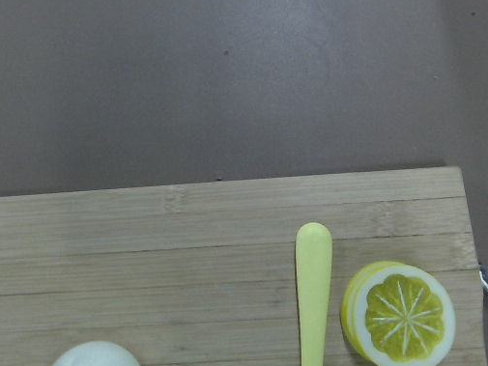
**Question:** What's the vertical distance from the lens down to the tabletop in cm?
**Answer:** The camera is at 30.4 centimeters.

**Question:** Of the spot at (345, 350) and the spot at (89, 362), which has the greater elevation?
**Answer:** The spot at (89, 362) is higher.

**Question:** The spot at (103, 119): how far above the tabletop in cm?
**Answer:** Its height is 0.0 centimeters.

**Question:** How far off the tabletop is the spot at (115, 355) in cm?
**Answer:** Its height is 2.9 centimeters.

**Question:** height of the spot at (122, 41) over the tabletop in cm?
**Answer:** It's 0.0 centimeters up.

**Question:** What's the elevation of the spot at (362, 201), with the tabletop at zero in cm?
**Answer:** It's 1.6 centimeters up.

